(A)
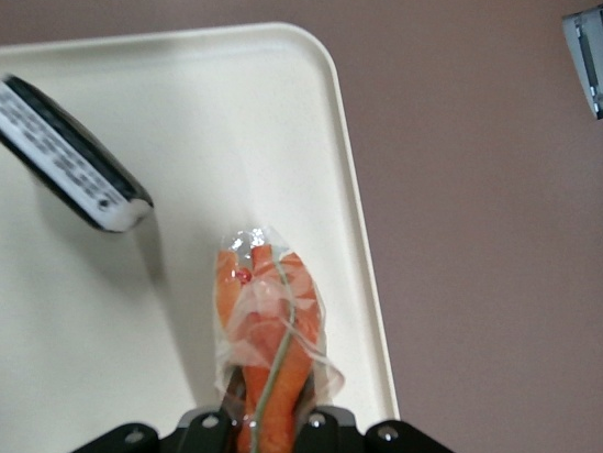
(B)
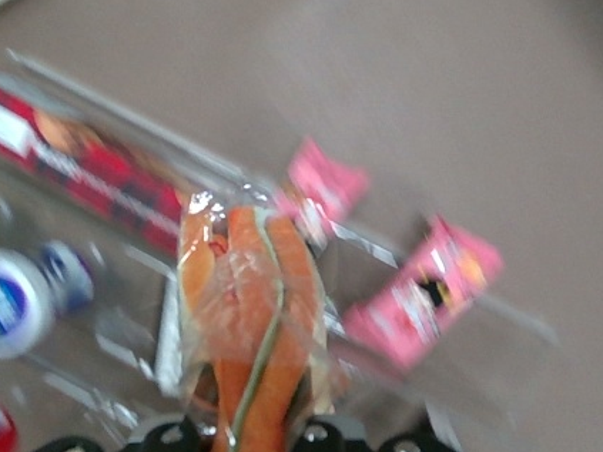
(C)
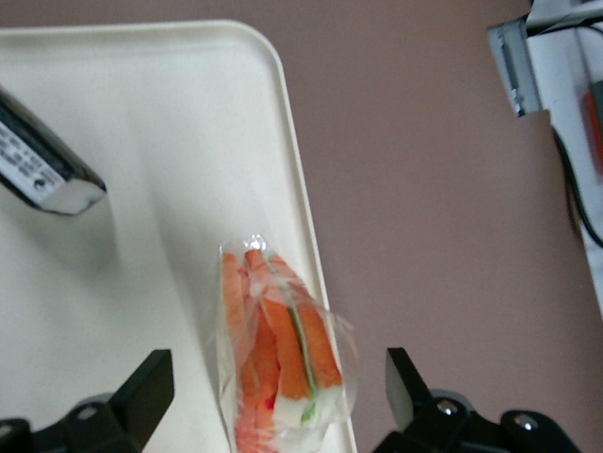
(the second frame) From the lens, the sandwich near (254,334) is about 5.5 inches away.
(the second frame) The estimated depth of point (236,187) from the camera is 18.7 inches.
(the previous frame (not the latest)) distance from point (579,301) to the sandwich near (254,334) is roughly 16.8 inches
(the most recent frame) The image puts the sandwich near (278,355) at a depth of 5.8 inches.
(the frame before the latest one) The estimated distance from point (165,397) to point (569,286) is 14.4 inches.
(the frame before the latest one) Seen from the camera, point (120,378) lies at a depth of 19.2 inches.
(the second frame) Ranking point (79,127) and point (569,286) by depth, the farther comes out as point (569,286).
